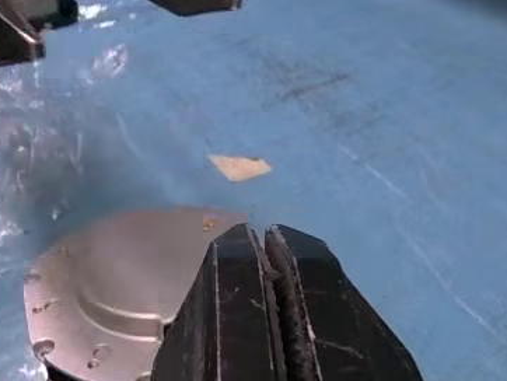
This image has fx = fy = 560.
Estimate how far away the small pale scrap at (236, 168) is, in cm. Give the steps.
True size ~ 3.1 cm
Edges: (215, 167), (271, 171)
Size in pixels = sqrt((271 - 215)**2 + (171 - 167)**2) = 56 px
Distance from the camera = focal length * true size / size in pixels = 560 * 3.1 / 56 = 31.0 cm
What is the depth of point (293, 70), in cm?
39.1
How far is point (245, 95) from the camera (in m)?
0.369
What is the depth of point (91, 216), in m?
0.286
